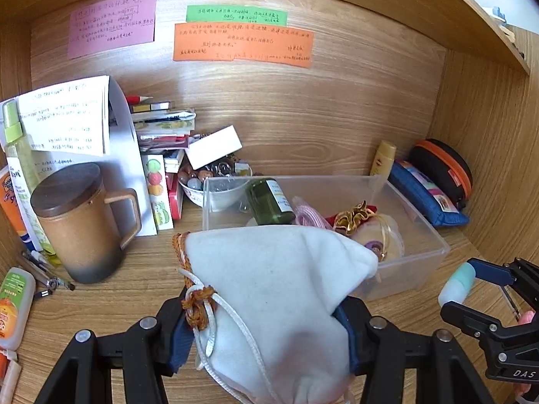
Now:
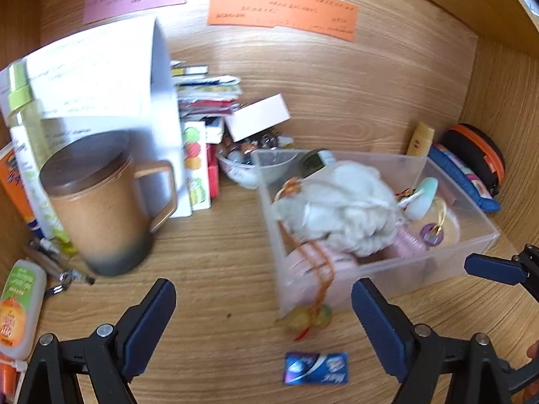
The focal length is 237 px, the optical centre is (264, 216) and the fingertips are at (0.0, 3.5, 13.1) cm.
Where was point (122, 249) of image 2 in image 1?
[97, 262]
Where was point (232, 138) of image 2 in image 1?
[192, 166]
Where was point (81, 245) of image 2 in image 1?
[63, 258]
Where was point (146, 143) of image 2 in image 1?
[115, 174]
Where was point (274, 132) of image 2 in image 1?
[232, 159]
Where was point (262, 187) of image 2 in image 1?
[215, 211]
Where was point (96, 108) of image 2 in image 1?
[73, 147]
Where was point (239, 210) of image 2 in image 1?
[198, 230]
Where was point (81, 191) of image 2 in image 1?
[62, 214]
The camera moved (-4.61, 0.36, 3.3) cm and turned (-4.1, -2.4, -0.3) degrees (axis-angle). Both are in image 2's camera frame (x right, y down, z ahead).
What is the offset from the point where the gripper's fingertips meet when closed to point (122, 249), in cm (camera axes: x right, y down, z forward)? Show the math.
Match in image 1: (97, 262)
Lens distortion: too large to triangulate
Depth ≈ 18.0 cm
Right of the camera ≈ -12.4 cm
Down from the camera ≈ 2.9 cm
From the fingertips = (right, down, depth) − fingertips = (-12.4, 2.9, 18.0) − (0.0, 3.5, 13.1) = (-12.4, -0.6, 4.9) cm
If I closed now, would that point be between the fingertips? no
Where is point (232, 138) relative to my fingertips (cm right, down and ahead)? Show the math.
Match in image 1: (192, 166)
Lens distortion: too large to triangulate
Depth ≈ 26.8 cm
Right of the camera ≈ -3.7 cm
Down from the camera ≈ -9.2 cm
From the fingertips = (right, down, depth) − fingertips = (-3.7, -9.2, 26.8) − (0.0, 3.5, 13.1) = (-3.7, -12.7, 13.7) cm
If I closed now, would that point be between the fingertips? no
